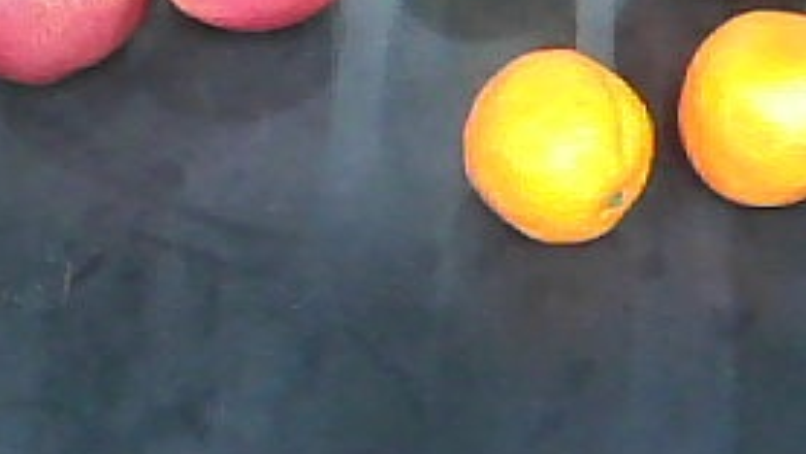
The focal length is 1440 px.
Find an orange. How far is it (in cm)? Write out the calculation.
Position in the image: (560, 129)
Opposite edges: (482, 88), (633, 201)
Size in pixels = sqrt((633 - 482)**2 + (201 - 88)**2) = 189 px
Actual size ~ 7.3 cm
Depth = focal length * actual size / size in pixels = 1440 * 7.3 / 189 = 55.6 cm
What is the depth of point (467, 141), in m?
0.570
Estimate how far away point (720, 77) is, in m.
0.564
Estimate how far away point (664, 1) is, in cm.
66.0
